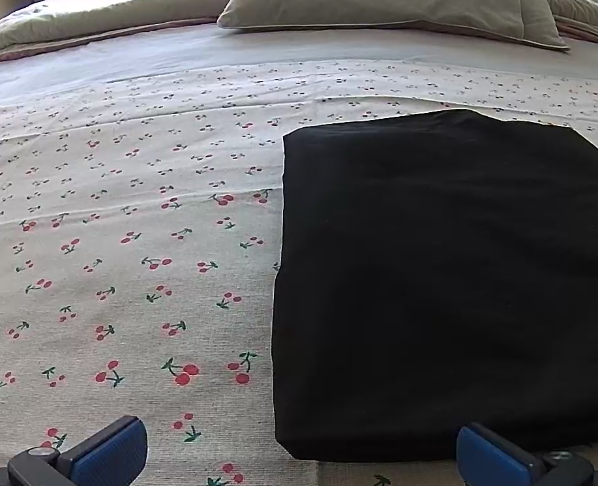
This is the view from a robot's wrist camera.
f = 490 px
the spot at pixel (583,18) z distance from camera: 38 inches
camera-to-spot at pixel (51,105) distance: 24 inches
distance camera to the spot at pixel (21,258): 12 inches
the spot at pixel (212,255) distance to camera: 11 inches
